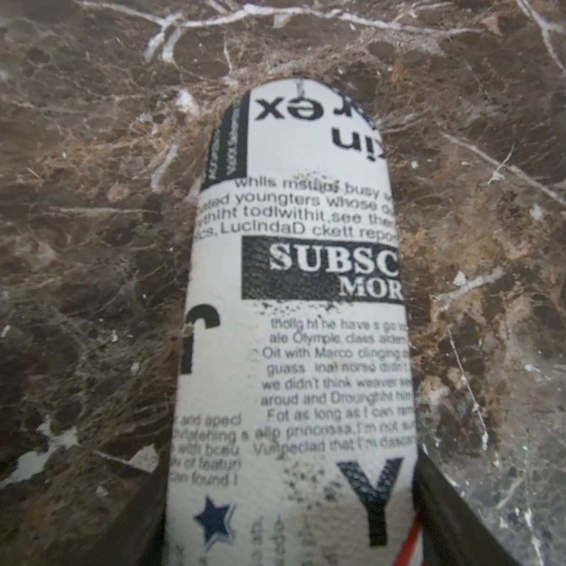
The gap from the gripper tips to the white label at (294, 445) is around 0.03 metres.
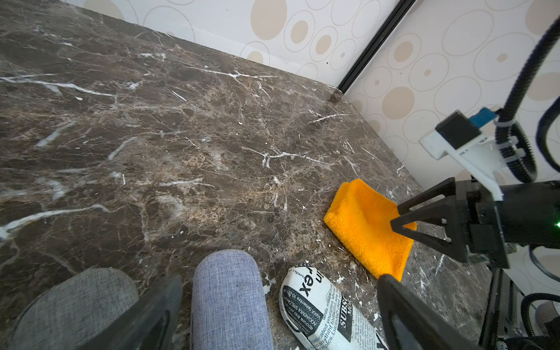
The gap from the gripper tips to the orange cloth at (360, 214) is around 0.26 metres.
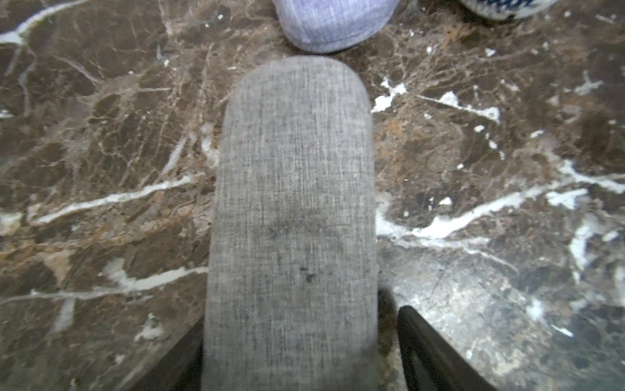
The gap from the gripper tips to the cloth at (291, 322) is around 0.03 metres.
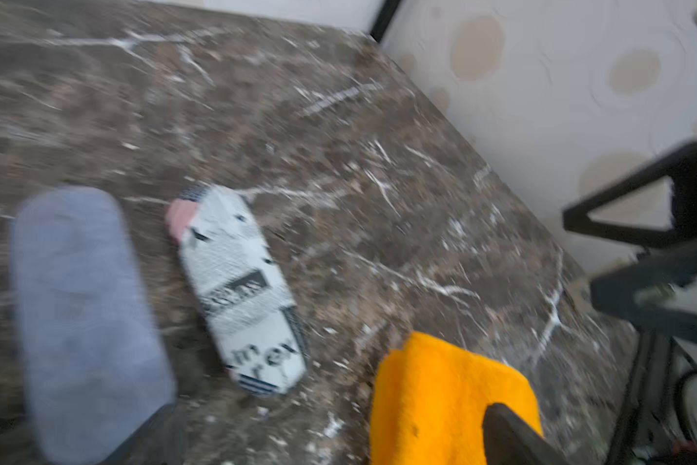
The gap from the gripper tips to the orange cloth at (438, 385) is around 0.16 metres.
